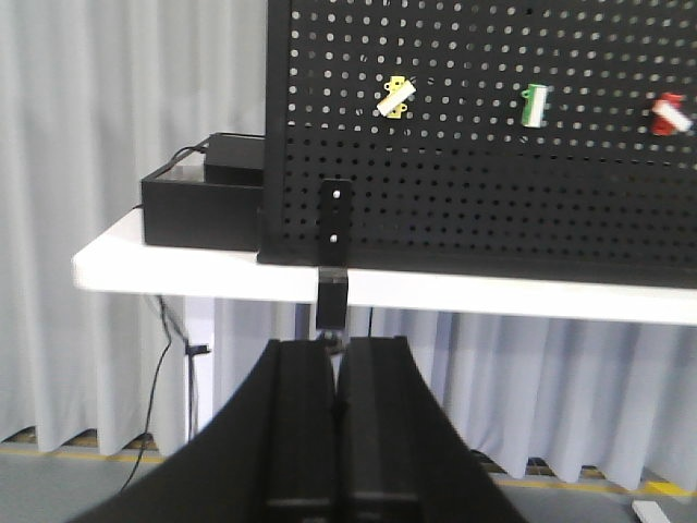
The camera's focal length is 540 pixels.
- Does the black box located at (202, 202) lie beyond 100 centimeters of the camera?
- no
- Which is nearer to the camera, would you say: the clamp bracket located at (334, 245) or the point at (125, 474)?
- the clamp bracket located at (334, 245)
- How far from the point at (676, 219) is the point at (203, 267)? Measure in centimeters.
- 47.9 centimeters
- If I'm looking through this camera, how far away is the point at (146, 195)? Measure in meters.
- 0.559 meters
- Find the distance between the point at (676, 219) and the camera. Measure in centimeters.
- 54.2 centimeters
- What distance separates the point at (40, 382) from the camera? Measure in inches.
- 53.7 inches
